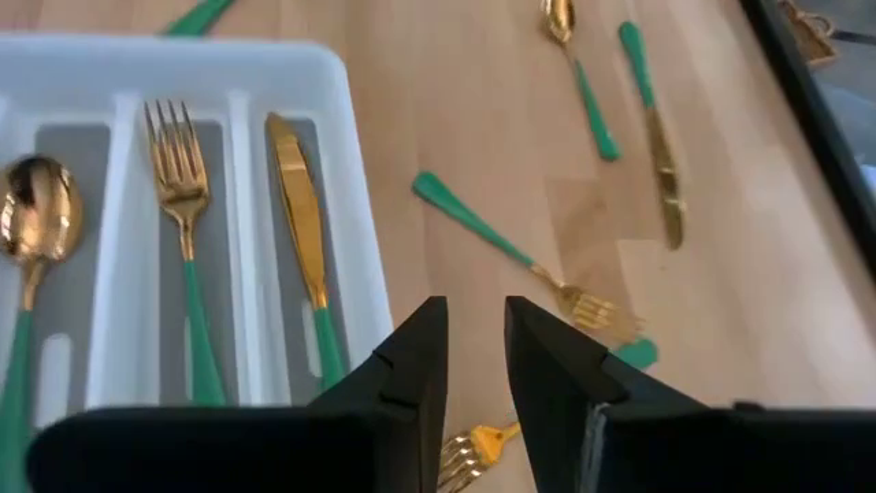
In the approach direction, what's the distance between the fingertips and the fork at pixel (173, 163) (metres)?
In the pointing direction, the distance still to close between the jaws and the fork at pixel (173, 163) is 0.159 m.

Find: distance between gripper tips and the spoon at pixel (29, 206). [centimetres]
The distance separating the spoon at pixel (29, 206) from the fingertips is 23.5 cm.

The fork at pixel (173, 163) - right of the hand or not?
No.

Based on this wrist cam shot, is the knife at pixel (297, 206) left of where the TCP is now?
Yes.

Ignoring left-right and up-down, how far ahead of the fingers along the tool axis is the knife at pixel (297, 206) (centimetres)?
The forward distance from the fingertips along the gripper's pointing direction to the knife at pixel (297, 206) is 16.1 cm.

